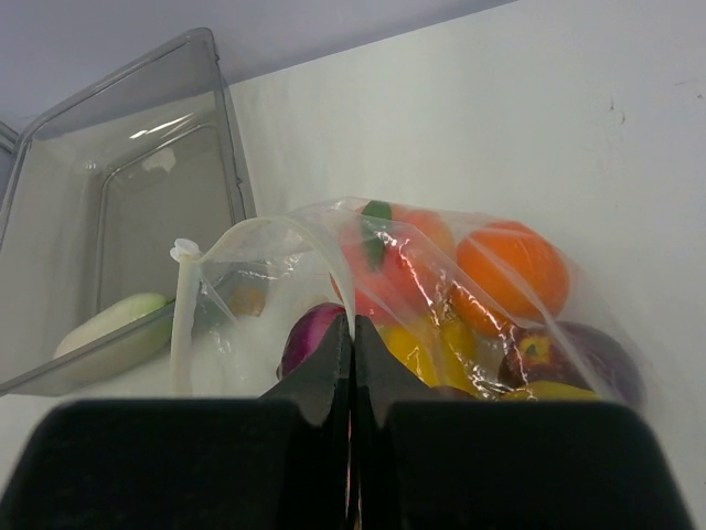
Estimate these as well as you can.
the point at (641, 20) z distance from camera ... 17.2 inches
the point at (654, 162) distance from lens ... 14.0 inches
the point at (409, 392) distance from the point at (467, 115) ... 16.8 inches
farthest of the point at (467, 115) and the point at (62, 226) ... the point at (62, 226)
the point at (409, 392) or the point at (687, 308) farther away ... the point at (687, 308)
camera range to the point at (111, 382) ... 16.9 inches
